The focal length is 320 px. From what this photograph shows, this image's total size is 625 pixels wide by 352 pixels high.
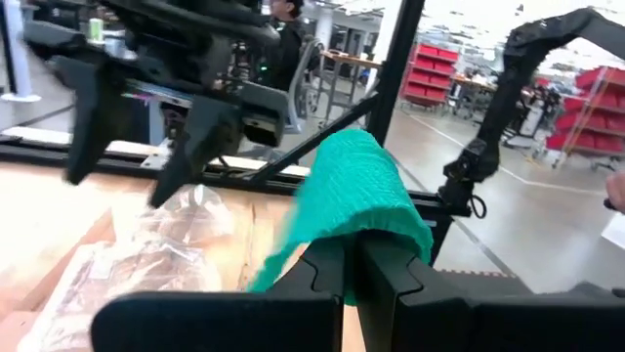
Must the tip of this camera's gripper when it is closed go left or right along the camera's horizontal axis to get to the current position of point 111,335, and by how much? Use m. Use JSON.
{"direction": "left", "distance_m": 0.033}

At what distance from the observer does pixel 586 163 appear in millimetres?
4443

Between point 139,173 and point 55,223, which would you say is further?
point 139,173

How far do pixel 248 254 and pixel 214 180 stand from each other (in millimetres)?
222

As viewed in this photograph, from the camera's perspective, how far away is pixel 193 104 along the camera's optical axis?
20.1 cm

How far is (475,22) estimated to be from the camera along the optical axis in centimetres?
446.4

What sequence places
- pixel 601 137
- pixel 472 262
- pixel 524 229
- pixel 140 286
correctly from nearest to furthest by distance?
1. pixel 140 286
2. pixel 472 262
3. pixel 524 229
4. pixel 601 137

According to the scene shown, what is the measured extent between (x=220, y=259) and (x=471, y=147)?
1.849ft

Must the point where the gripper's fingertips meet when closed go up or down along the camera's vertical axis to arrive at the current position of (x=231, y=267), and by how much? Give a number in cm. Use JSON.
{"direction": "down", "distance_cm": 10.1}

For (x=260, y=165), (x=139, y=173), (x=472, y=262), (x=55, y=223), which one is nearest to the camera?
(x=55, y=223)

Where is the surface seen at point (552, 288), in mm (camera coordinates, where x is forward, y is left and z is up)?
(1880, -1427, -661)

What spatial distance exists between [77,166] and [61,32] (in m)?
0.09

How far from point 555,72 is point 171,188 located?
5666mm

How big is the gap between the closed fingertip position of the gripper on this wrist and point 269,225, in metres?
0.45

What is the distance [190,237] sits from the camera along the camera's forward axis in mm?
468

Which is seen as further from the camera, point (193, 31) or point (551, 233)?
point (551, 233)

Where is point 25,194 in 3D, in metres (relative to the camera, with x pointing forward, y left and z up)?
(0.488, 0.450, -0.024)

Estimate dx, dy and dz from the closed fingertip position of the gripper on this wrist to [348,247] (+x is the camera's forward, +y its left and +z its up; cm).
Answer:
(-2.3, 0.1, 0.0)

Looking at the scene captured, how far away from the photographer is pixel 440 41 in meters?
4.67

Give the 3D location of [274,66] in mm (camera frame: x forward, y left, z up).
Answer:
(2149, 269, 765)

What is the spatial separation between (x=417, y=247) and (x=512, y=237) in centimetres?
279.5

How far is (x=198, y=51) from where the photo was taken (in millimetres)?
212

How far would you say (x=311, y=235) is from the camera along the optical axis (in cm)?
8.9

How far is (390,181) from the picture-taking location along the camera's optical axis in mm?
102

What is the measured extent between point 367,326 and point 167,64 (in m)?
0.21

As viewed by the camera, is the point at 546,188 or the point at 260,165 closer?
the point at 260,165

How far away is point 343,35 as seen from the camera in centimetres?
419.2
